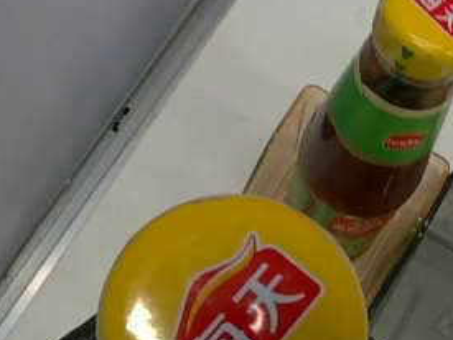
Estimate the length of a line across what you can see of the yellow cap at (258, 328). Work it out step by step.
Real size ≈ 4.1 cm
Edge pixels: (98, 328), (366, 328)
Size in pixels = 366 - 98 = 268 px
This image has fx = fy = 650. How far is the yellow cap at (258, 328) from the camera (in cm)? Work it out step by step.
Depth = focal length * real size / size in pixels = 650 * 4.1 / 268 = 9.9 cm
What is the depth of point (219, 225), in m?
0.099
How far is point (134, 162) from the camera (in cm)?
36.8
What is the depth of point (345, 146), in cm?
22.9
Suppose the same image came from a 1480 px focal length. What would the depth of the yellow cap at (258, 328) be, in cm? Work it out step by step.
Depth = focal length * real size / size in pixels = 1480 * 4.1 / 268 = 22.6 cm
